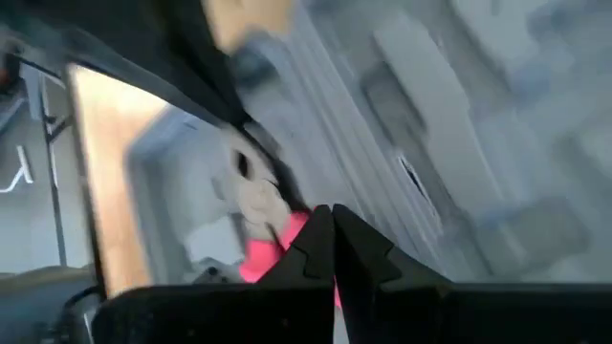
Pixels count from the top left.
Between the point at x=558, y=224 and the point at x=32, y=164, the one that comes first in depth is the point at x=558, y=224.
Between the point at x=601, y=291 and the point at x=366, y=232, the more distant from the lens is the point at x=366, y=232.
Seen from the camera, the point at x=78, y=292 lies at a depth of 0.228 m.
The point at x=29, y=204 and the point at x=142, y=80 differ in depth, and the closer of them is the point at x=142, y=80.
Between the point at x=29, y=204 and the point at x=78, y=292, the distance is 2.252 m.
The point at x=558, y=224 lies at a distance from the point at x=142, y=80 of about 0.155 m.
